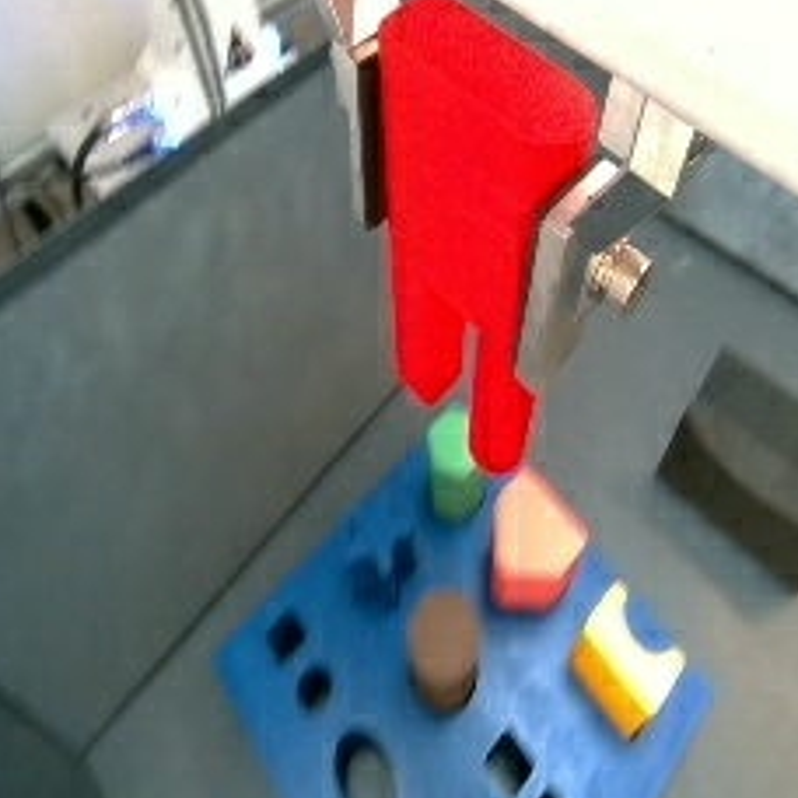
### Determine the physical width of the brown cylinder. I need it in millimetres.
37 millimeters.

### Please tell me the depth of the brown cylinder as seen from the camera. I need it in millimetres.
310 millimeters.

